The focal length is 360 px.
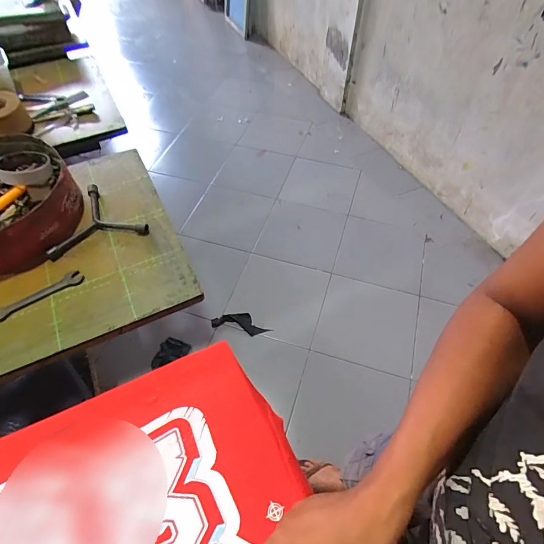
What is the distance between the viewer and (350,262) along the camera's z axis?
1.859m

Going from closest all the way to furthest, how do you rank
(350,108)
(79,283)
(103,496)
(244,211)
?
(103,496) < (79,283) < (244,211) < (350,108)

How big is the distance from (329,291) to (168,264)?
1105 mm

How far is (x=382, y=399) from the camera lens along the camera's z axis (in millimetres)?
1320

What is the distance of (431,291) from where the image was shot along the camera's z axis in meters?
1.560

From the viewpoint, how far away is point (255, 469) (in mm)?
386

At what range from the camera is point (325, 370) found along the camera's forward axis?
1384mm

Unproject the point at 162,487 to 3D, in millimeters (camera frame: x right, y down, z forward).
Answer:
(-116, 228, 378)

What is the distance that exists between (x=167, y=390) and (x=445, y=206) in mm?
1867

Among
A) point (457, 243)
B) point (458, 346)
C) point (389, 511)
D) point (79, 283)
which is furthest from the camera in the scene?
point (457, 243)

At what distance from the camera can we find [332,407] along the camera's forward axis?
4.295 feet

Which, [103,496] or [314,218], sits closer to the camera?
[103,496]

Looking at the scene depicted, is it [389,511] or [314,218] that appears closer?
[389,511]

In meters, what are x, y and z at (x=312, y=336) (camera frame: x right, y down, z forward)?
(0.165, 0.262, 1.455)

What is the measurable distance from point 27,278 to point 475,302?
1.963ft

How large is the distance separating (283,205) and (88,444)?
1636mm

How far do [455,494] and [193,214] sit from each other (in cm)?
175.8

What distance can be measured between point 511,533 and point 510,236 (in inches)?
66.98

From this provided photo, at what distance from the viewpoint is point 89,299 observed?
1.686 ft

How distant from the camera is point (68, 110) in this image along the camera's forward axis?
788 millimetres

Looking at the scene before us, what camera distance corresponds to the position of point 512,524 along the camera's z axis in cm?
23.6

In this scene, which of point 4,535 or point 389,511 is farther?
point 4,535

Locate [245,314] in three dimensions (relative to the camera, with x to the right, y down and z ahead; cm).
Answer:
(-11.4, 18.2, 152.3)
